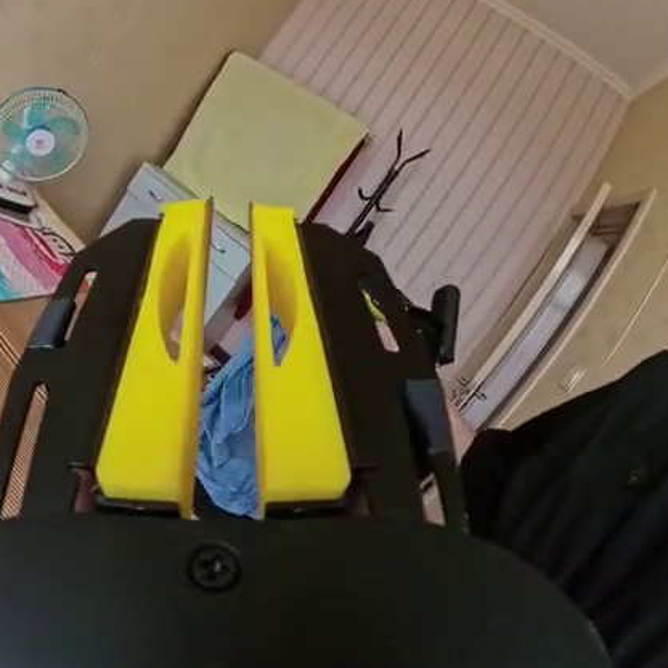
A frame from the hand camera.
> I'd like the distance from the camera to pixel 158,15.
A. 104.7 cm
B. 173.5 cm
B. 173.5 cm
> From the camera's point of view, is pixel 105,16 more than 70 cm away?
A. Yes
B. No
A. Yes
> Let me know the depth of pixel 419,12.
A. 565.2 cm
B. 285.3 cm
B. 285.3 cm
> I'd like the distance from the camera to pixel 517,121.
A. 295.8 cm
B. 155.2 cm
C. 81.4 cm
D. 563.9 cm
A. 295.8 cm
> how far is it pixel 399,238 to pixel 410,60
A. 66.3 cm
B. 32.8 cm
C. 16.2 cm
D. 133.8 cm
D. 133.8 cm
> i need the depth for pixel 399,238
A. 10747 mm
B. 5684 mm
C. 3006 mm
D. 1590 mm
C. 3006 mm
